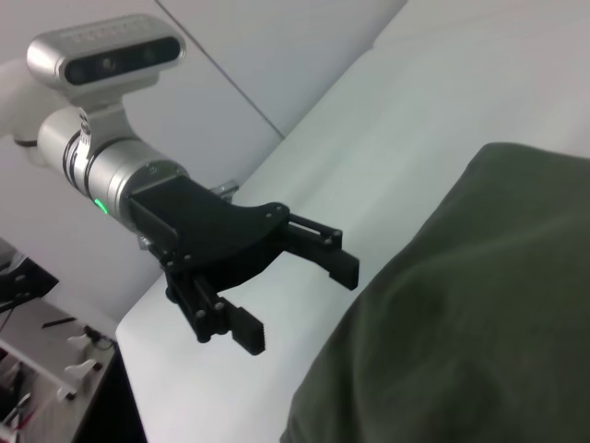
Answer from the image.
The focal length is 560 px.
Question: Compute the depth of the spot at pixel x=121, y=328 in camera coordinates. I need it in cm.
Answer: 82.5cm.

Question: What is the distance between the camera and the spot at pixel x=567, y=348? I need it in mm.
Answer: Depth: 230mm.

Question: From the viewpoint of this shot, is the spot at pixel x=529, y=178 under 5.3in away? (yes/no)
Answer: No

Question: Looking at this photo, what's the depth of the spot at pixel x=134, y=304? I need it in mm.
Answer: Looks like 882mm.

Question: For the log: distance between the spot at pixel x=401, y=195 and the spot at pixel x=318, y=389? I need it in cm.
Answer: Roughly 23.8cm in a straight line.

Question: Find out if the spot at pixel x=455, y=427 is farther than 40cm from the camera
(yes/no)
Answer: No

